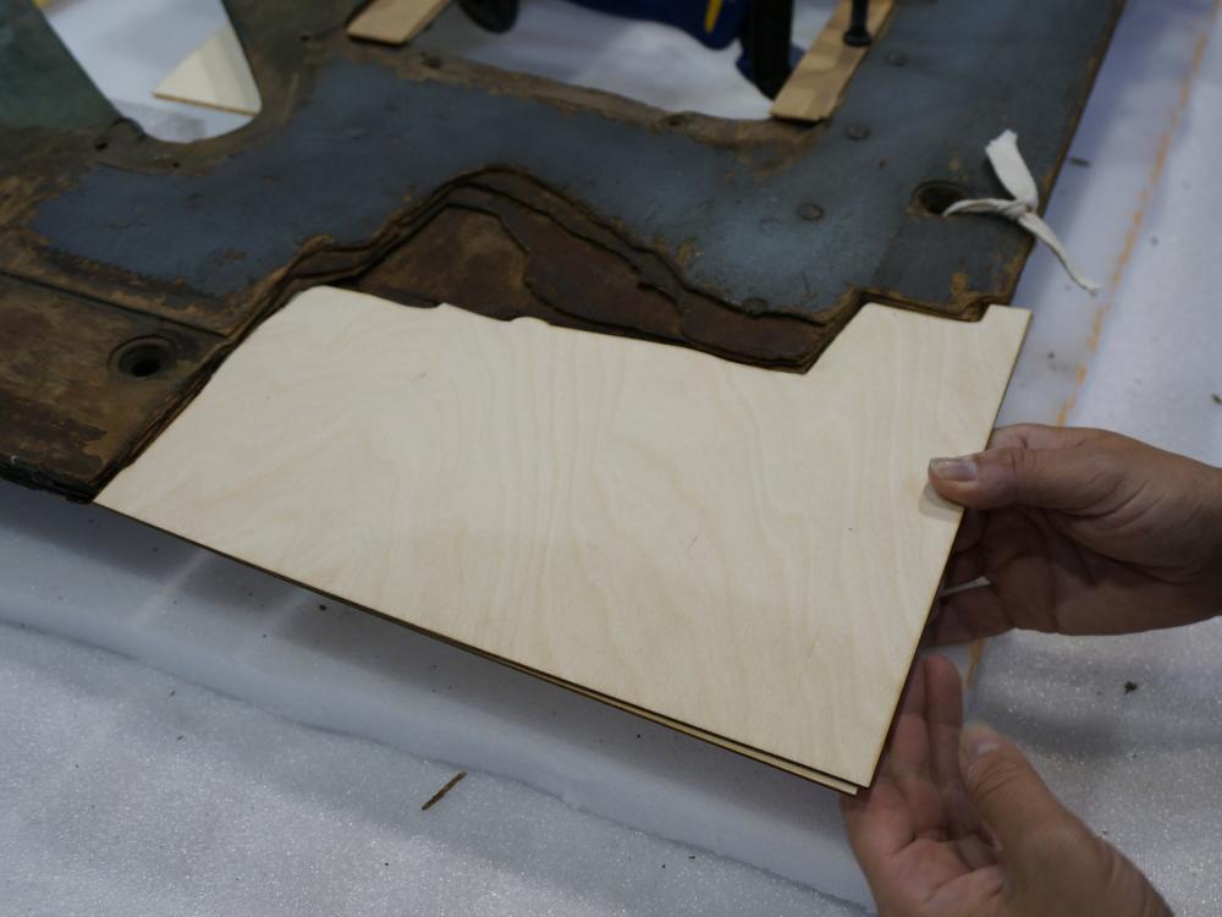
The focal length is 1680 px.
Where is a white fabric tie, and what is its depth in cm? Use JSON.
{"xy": [1020, 202], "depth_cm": 64.9}
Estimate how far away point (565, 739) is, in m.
0.603
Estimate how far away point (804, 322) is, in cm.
62.0
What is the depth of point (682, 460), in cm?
57.6
